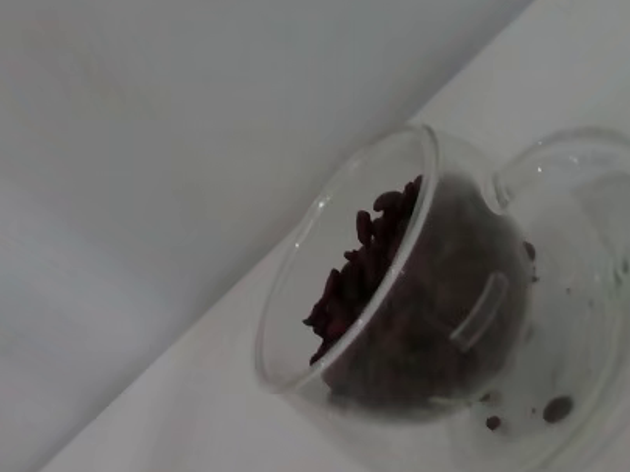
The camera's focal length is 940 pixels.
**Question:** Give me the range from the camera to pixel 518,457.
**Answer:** Its depth is about 0.239 m.

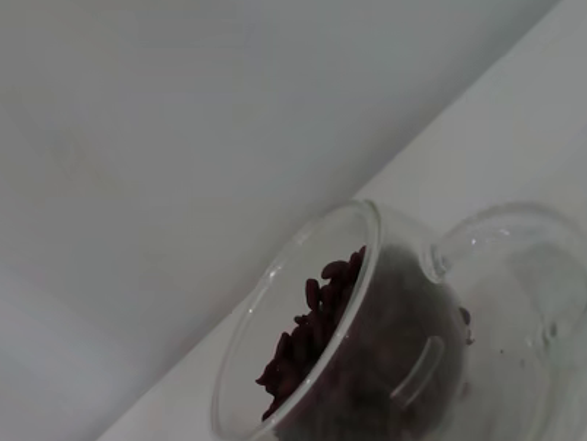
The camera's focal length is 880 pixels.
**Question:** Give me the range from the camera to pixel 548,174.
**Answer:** Its depth is about 0.302 m.

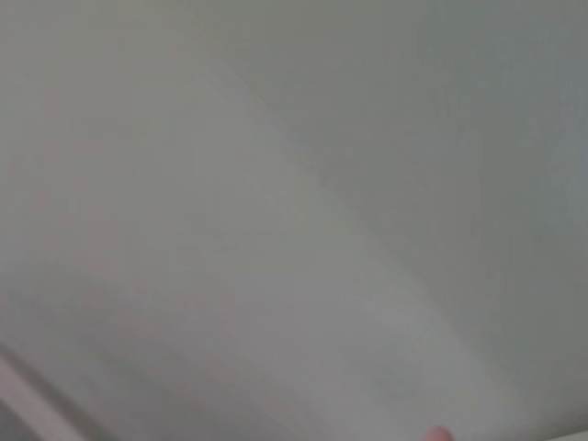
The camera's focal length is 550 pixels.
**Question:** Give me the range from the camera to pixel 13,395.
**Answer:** Its depth is about 0.855 m.

